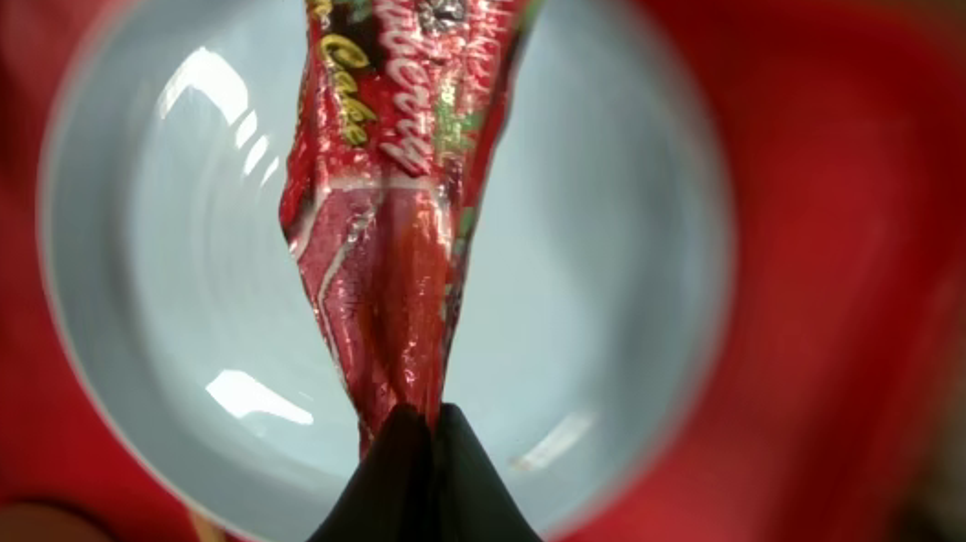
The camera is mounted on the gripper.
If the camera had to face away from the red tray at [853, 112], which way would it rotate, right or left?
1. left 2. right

1

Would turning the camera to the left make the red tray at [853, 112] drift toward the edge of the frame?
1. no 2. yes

2

